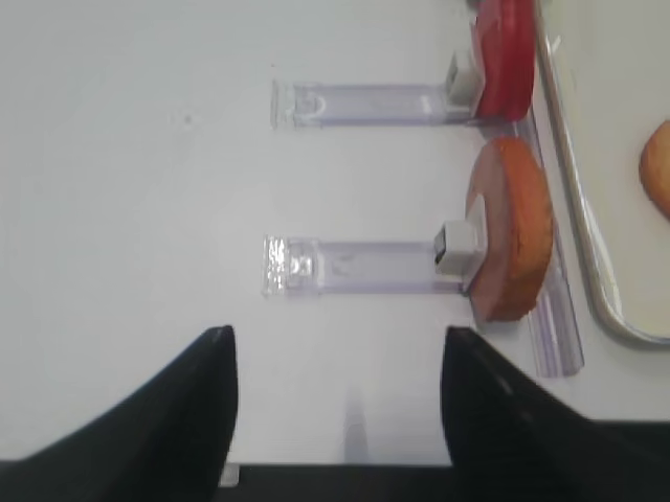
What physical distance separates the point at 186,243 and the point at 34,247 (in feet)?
0.322

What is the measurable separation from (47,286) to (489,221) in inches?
10.57

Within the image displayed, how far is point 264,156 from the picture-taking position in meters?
0.363

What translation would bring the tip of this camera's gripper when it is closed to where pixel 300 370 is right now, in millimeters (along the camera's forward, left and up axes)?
(177, 21, -55)

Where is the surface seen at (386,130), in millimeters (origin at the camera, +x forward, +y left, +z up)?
(371, -37, 71)

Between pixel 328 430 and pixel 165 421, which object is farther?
pixel 328 430

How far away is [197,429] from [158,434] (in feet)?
0.059

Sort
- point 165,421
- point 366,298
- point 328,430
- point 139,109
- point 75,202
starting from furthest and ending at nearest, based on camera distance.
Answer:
point 139,109, point 75,202, point 366,298, point 328,430, point 165,421

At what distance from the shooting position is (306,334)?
307 mm

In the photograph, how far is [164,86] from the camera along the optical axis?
15.39 inches

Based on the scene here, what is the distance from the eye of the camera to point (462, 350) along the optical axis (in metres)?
0.102

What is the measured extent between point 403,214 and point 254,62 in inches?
6.77

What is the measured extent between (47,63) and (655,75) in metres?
0.465

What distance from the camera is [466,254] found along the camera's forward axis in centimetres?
28.4

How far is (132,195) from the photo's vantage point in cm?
35.0

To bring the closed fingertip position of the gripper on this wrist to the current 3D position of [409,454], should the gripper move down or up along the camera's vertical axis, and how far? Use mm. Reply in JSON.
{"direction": "down", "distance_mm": 95}

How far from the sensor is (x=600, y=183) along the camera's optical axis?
13.84 inches

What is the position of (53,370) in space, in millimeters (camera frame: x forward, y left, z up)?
(300, 163, -83)

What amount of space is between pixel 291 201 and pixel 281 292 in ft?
0.212

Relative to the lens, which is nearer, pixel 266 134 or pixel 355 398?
pixel 355 398

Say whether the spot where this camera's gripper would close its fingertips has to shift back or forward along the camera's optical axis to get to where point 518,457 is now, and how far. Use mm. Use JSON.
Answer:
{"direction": "back", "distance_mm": 46}

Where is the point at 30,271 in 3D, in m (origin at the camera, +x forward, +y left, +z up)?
(0.327, 0.193, -0.028)

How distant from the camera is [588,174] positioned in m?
0.355

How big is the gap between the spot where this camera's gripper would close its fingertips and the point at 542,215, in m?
0.146

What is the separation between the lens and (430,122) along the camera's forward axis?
37.4cm

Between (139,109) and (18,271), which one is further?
(139,109)

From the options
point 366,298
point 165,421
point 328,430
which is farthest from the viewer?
point 366,298
